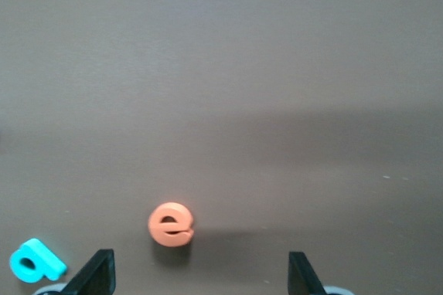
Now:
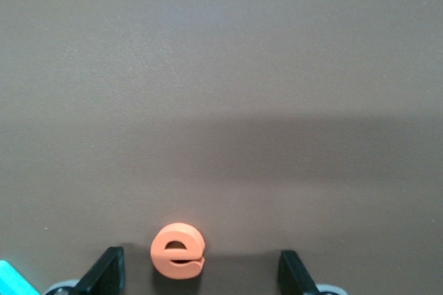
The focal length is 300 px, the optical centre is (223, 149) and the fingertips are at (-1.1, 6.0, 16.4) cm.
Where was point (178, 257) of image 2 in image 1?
[170, 229]
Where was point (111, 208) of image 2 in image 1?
[117, 193]
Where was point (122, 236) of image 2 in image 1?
[126, 214]
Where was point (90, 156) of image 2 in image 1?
[98, 152]
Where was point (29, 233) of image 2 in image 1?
[54, 216]
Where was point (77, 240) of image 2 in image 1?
[92, 219]
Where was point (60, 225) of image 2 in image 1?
[78, 208]
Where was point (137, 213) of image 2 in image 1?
[137, 195]
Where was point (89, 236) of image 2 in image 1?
[101, 216]
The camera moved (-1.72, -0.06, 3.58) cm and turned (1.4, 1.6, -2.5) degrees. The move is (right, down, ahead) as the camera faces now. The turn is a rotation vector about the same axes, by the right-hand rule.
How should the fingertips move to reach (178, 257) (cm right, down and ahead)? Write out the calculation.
Match in image 1: (170, 229)
Lens distortion: small
With the camera's turn undone = (170, 229) rotated by (-1.4, -1.6, 2.5) degrees = (157, 235)
Disparity in y = 235 − 257 = -22 px
Pixels from centre = 235 − 149 = 86 px
Depth = (focal length × move down − pixels from centre × move ahead) ÷ disparity = (300 × (-0.06) − 86 × 3.58) ÷ (-22) = (-18 − 307.88) ÷ (-22) = -325.88 ÷ (-22) = 14.8 cm
Right of the camera = (x − centre x) × depth ÷ focal length = (178 − 223) × 14.8 ÷ 300 = -2.2 cm
Down from the camera = (y − centre y) × depth ÷ focal length = (257 − 149) × 14.8 ÷ 300 = 5.3 cm
Offset = (right, down, depth) − fingertips = (-2.2, 5.3, 14.8) − (-1.1, 6.0, 16.4) = (-1.1, -0.7, -1.6) cm
Between the fingers? yes
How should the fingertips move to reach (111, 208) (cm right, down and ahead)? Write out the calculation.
Match in image 1: (117, 193)
Lens distortion: small
With the camera's turn undone = (117, 193) rotated by (-1.4, -1.6, 2.5) degrees = (105, 196)
Disparity in y = 196 − 208 = -12 px
Pixels from centre = 196 − 149 = 47 px
Depth = (focal length × move down − pixels from centre × move ahead) ÷ disparity = (300 × (-0.06) − 47 × 3.58) ÷ (-12) = (-18 − 168.26) ÷ (-12) = -186.26 ÷ (-12) = 15.5 cm
Right of the camera = (x − centre x) × depth ÷ focal length = (111 − 223) × 15.5 ÷ 300 = -5.8 cm
Down from the camera = (y − centre y) × depth ÷ focal length = (208 − 149) × 15.5 ÷ 300 = 3.0 cm
Offset = (right, down, depth) − fingertips = (-5.8, 3.0, 15.5) − (-1.1, 6.0, 16.4) = (-4.7, -3.0, -0.9) cm
Between the fingers? no
